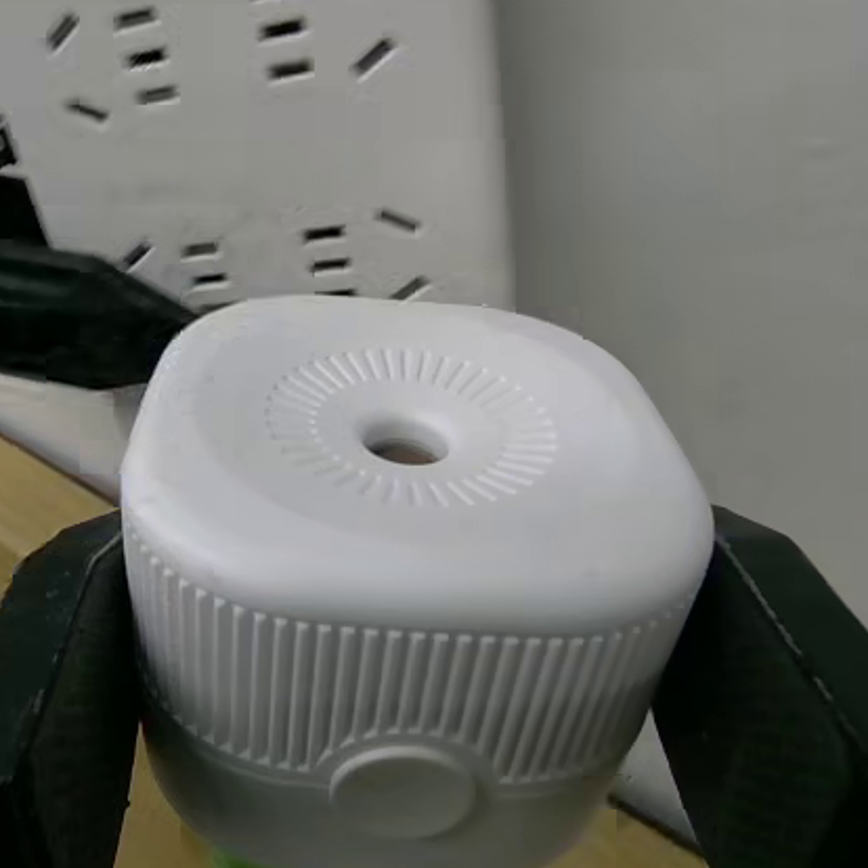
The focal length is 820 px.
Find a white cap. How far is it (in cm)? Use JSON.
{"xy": [420, 523], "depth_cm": 7.1}
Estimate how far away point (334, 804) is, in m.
0.07
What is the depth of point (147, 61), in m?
0.14
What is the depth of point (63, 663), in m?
0.07
